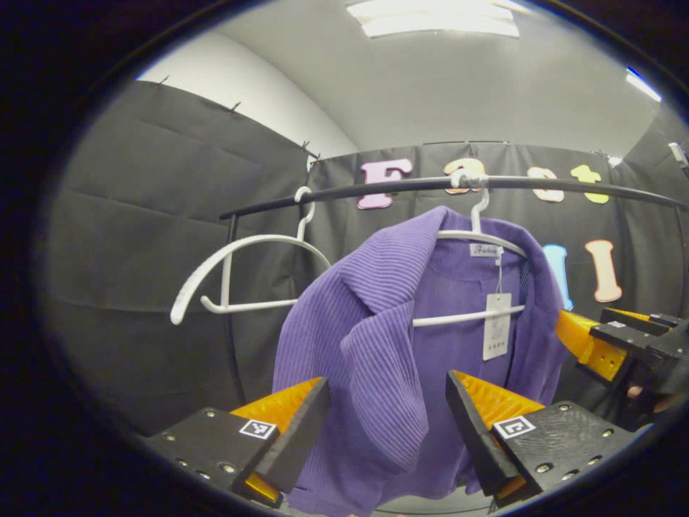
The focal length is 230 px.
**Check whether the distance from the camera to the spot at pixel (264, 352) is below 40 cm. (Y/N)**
N

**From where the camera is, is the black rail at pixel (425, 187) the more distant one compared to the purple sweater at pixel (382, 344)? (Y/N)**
Y

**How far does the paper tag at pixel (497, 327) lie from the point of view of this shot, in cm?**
21.1

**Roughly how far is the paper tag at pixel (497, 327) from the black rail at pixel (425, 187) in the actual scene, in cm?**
22.0

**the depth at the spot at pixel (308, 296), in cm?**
17.0

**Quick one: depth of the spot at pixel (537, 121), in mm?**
1246

